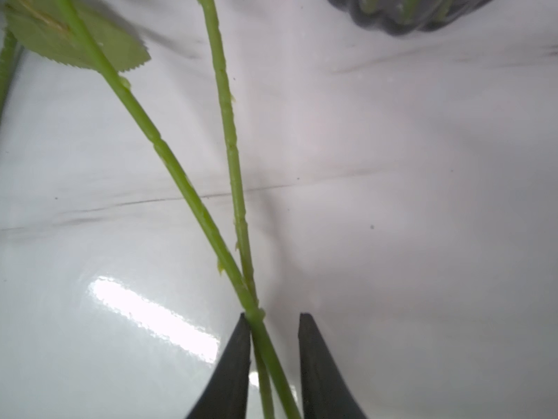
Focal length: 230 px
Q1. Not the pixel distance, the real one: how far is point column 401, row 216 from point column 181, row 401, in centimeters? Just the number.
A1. 13.2

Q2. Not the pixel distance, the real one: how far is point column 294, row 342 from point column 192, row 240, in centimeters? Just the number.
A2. 6.7

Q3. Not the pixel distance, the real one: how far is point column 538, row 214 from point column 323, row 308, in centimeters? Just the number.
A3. 10.8

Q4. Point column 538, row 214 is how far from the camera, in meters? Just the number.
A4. 0.112

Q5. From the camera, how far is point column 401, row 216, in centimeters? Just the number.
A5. 11.3

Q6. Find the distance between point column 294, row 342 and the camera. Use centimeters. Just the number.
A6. 11.4

